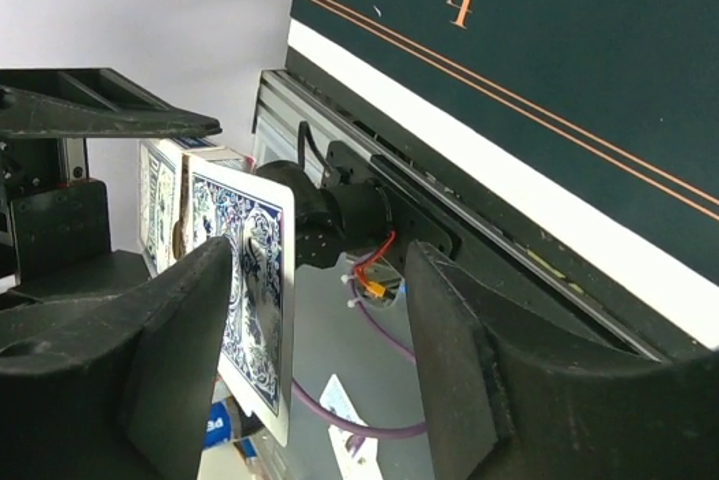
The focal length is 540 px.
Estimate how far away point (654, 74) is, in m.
0.30
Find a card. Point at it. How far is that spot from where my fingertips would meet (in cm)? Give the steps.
Where the fingertips would meet: at (318, 249), depth ≈ 14.9 cm
Card: at (237, 204), depth ≈ 15.6 cm
Forward = object depth − fingertip depth = 15.6 − 14.9 = 0.7 cm
Right of the fingertips ≈ -2.4 cm
Down from the fingertips ≈ -1.2 cm
Straight-line distance = √(forward² + right² + down²) = √(0.7² + (-2.4)² + (-1.2)²) = 2.8 cm
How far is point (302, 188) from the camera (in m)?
0.44
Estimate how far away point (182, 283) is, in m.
0.10
